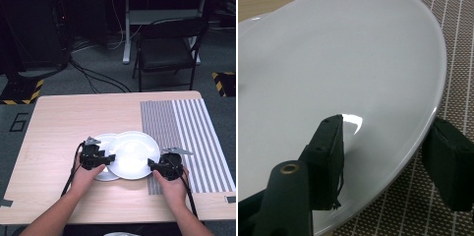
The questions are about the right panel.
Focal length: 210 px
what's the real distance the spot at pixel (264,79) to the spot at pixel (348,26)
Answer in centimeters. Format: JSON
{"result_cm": 8.2}

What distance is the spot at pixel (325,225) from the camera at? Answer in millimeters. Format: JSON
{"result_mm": 82}

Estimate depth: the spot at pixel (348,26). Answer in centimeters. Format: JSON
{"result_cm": 17.0}

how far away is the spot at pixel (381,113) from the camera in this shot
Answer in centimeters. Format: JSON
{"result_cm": 10.9}

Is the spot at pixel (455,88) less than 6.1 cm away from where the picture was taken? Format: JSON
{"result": false}

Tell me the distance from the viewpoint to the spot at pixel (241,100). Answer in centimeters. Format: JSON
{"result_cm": 17.8}

